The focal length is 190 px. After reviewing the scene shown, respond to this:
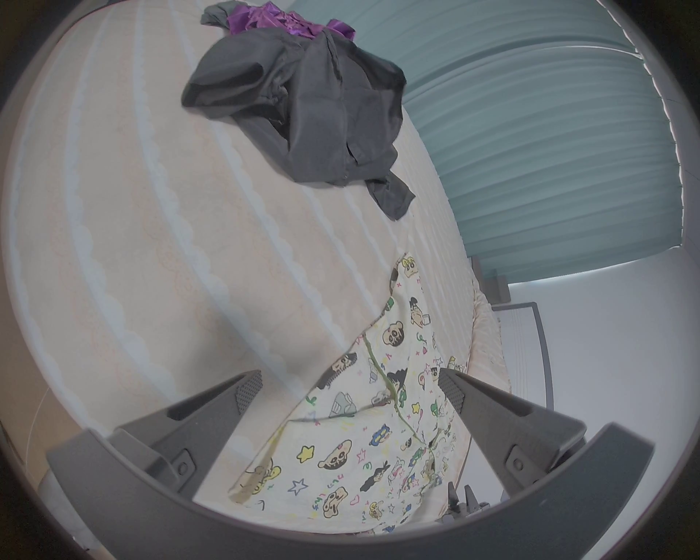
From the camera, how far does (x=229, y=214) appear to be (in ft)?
0.488

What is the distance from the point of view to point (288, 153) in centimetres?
17.3

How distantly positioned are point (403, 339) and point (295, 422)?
20.1cm

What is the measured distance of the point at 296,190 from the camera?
21.1 centimetres

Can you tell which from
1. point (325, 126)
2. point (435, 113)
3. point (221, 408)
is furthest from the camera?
point (435, 113)

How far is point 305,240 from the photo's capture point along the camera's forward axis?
0.684ft

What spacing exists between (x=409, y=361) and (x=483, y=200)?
4.735 ft

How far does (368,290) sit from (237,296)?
179 millimetres

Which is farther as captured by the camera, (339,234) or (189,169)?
(339,234)

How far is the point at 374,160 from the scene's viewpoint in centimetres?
27.1

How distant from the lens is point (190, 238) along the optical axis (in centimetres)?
12.2

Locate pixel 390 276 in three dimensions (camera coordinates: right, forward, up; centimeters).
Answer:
(7.3, 33.1, 0.7)

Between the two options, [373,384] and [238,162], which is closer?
[238,162]

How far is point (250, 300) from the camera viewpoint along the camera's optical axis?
15.4 centimetres

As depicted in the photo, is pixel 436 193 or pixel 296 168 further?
pixel 436 193

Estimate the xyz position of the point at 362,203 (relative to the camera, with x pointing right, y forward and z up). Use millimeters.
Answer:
(23, 309, 132)

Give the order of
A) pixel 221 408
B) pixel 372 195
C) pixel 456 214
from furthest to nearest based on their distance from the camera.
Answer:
pixel 456 214 > pixel 372 195 > pixel 221 408

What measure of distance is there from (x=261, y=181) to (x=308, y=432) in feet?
0.881

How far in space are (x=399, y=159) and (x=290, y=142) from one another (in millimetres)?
431

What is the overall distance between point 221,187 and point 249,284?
0.096 meters

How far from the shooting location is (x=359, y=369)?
0.231 meters

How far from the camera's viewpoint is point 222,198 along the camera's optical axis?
0.477ft

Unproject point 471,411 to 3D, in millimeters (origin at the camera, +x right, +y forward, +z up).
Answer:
(51, 60, -55)
